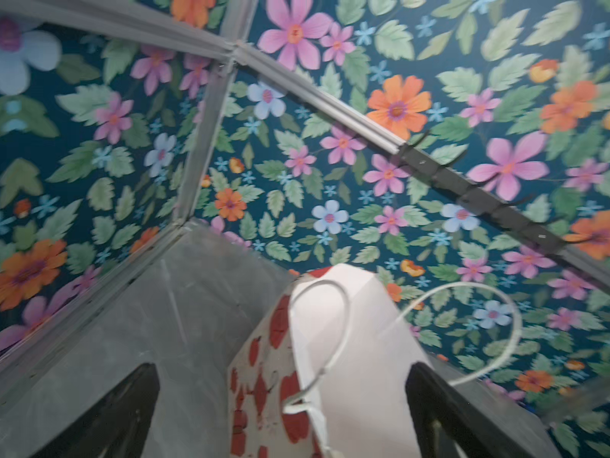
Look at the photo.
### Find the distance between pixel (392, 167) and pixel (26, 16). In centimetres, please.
57.9 centimetres

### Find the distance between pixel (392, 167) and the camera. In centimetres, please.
58.9 centimetres

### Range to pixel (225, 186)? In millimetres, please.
653 millimetres

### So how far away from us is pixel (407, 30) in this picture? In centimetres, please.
47.4 centimetres

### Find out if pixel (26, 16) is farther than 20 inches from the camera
No

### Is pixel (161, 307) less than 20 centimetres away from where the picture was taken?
No

